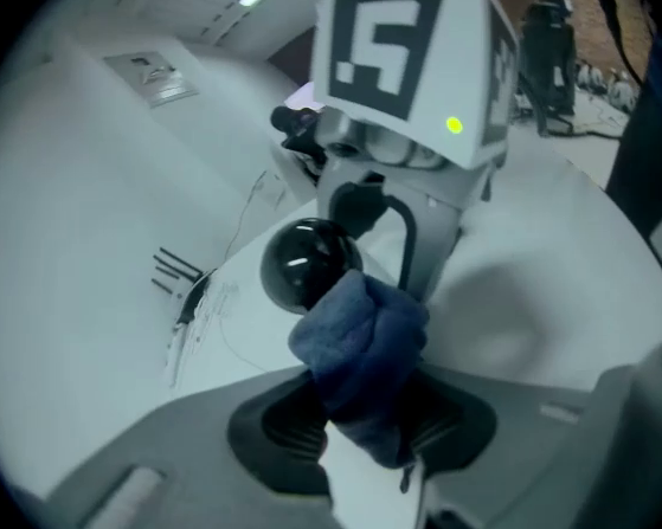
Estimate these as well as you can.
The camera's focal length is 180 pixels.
Prompt: How far back from the lens is the spot at [475, 301]?
Response: 117 millimeters

Prompt: depth of the spot at [276, 152]
Response: 1451 millimeters

Prompt: does the spot at [295, 234] exceed 50 millimeters in distance from the camera
Response: yes

Prompt: Is distance camera to the spot at [274, 210] smaller than 690 millimeters?
Response: no

Prompt: Estimate how far from the lens the spot at [250, 198] is.
Response: 1015 millimeters

Prompt: For the spot at [501, 213] and the spot at [252, 339], which is farther from the camera?
Response: the spot at [252, 339]

Prompt: Between the spot at [475, 301] and the spot at [274, 210], what's the distance?
Response: 1226 millimeters

